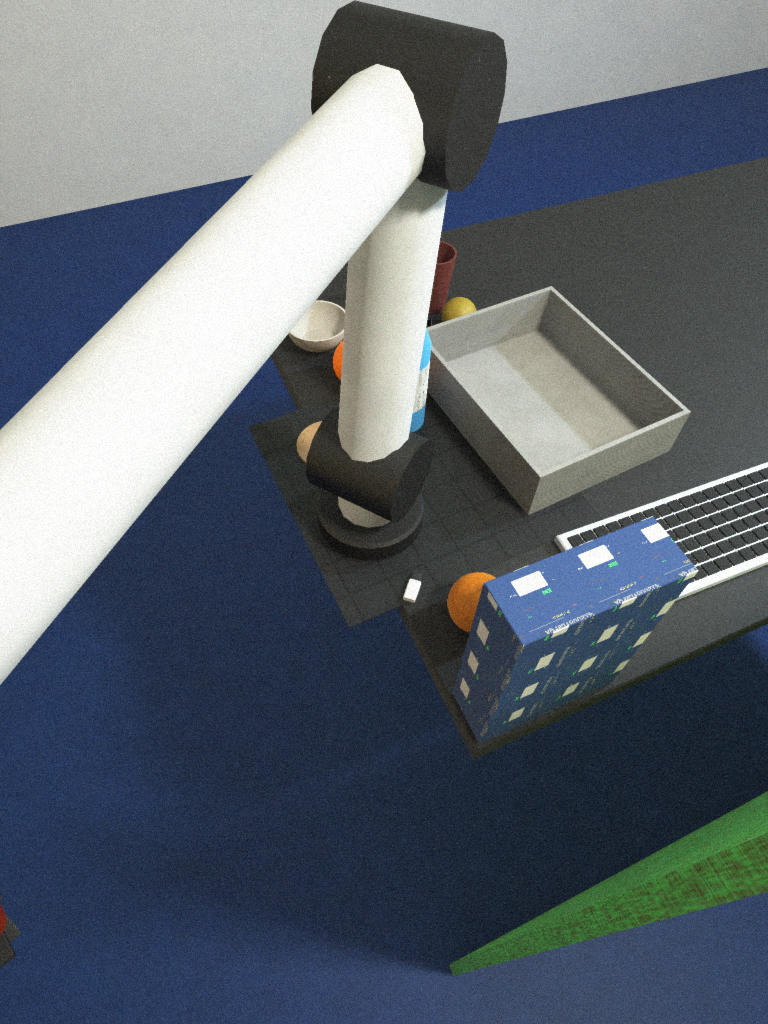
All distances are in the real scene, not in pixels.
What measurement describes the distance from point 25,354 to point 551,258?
6.538 ft

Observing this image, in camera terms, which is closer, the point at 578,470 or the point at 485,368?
the point at 578,470

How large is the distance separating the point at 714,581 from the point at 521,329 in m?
0.498

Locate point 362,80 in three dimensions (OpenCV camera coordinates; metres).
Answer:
(-0.015, -0.295, 0.455)

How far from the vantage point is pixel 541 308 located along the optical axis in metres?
1.060

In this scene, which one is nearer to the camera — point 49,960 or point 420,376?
point 420,376

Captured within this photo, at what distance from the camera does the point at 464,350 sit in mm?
1045

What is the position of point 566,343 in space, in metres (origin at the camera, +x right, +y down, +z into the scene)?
(0.289, -0.267, 1.052)

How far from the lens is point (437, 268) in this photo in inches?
40.92

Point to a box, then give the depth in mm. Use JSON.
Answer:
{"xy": [566, 625], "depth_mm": 515}

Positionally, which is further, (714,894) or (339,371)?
(339,371)

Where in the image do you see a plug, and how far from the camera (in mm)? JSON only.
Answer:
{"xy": [413, 587], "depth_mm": 798}

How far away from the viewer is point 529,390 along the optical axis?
101.1cm

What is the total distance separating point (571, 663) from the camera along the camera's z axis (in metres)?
0.603

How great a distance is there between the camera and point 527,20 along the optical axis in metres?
3.218

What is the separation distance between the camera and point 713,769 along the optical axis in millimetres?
1588

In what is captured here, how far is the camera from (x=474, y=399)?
0.889m

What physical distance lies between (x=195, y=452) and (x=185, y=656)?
0.709m

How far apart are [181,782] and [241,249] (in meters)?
1.453
